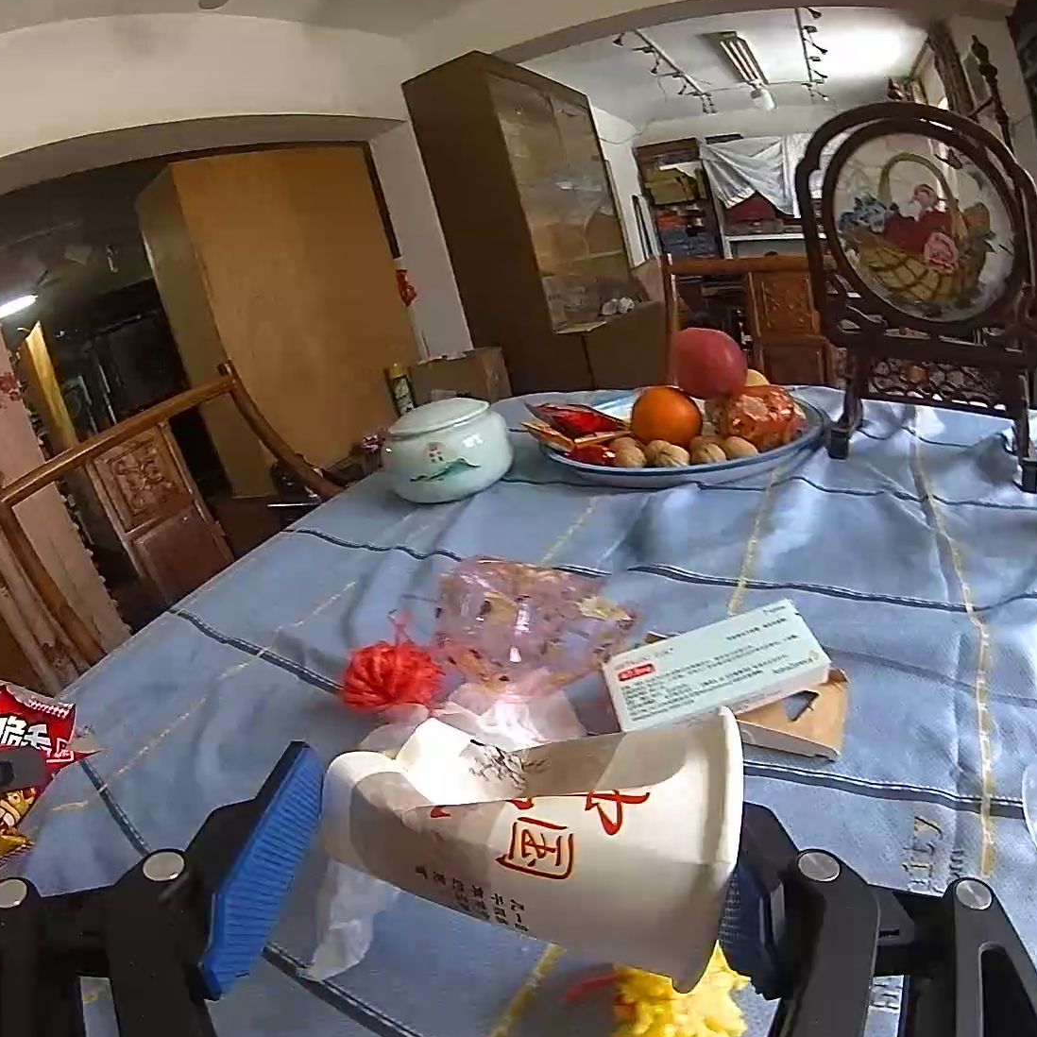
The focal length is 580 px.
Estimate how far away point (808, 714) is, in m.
0.246
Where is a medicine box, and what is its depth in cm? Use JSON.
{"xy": [719, 667], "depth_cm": 25.3}
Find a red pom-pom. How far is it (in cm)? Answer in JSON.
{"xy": [393, 676], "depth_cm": 27.4}
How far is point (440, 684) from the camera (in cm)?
27.7
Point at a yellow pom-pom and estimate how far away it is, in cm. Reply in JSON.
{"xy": [676, 1021], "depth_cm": 12.4}
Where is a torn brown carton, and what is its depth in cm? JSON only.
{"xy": [799, 719], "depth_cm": 24.6}
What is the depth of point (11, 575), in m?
1.246
